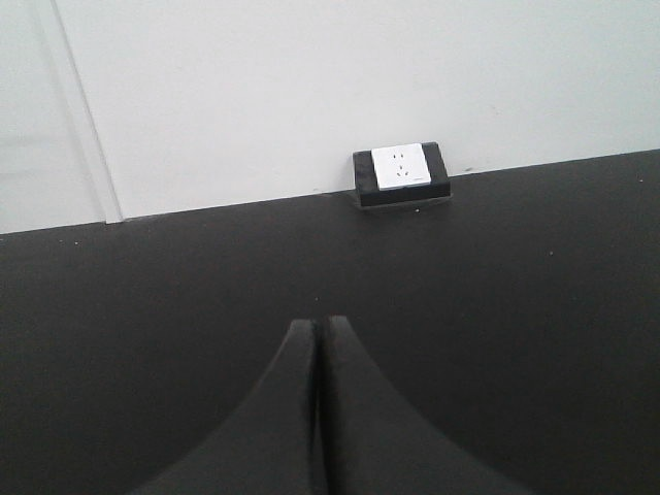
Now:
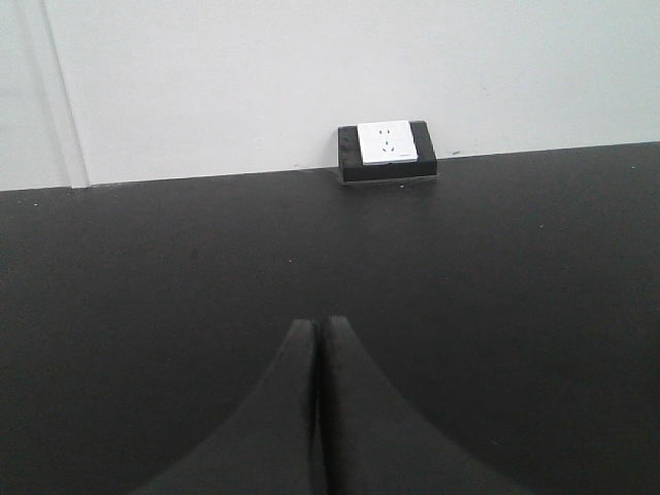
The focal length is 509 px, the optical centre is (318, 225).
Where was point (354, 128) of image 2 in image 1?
[368, 153]
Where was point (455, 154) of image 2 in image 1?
[467, 171]
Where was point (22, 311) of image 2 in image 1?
[78, 357]
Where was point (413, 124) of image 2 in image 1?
[425, 146]
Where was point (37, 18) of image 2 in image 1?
[67, 69]
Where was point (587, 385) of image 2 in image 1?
[591, 418]
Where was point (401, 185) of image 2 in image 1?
[416, 208]
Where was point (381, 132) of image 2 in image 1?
[394, 156]
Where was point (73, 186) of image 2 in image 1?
[108, 221]
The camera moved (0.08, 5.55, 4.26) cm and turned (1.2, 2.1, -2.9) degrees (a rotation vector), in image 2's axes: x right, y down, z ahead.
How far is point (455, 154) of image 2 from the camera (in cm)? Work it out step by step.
Same point in image 1: (467, 171)
Lens distortion: small
With the camera's turn undone = (467, 171) rotated by (-1.2, -2.1, 2.9) degrees = (449, 189)
Disparity in y = 189 - 154 = 35 px
Pixels from centre = 189 - 225 = -36 px
Depth = (focal length · move down - pixels from centre · move ahead) / disparity = (509 · 5.55 - (-36) · 4.26) / 35 = (2824.95 - (-153.36)) / 35 = 2978.31 / 35 = 85.1 cm
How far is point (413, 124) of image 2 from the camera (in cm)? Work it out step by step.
Same point in image 1: (425, 146)
Lens distortion: small
With the camera's turn undone = (425, 146) rotated by (-1.2, -2.1, 2.9) degrees = (409, 162)
Disparity in y = 162 - 124 = 38 px
Pixels from centre = 162 - 225 = -63 px
Depth = (focal length · move down - pixels from centre · move ahead) / disparity = (509 · 5.55 - (-63) · 4.26) / 38 = (2824.95 - (-268.38)) / 38 = 3093.33 / 38 = 81.4 cm
